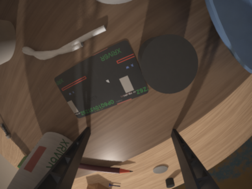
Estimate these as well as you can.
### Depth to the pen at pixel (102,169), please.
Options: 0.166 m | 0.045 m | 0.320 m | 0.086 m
0.166 m

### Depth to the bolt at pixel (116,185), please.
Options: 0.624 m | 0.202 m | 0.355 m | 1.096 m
0.202 m

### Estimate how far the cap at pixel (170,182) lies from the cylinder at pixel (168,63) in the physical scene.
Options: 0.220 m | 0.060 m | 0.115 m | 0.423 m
0.220 m

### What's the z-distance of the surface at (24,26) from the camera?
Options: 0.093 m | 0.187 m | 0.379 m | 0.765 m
0.093 m

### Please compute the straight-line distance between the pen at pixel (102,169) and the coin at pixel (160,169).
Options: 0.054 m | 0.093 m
0.093 m

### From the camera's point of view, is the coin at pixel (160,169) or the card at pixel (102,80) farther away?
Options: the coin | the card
the coin

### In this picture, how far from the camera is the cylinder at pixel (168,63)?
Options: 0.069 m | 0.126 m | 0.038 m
0.069 m

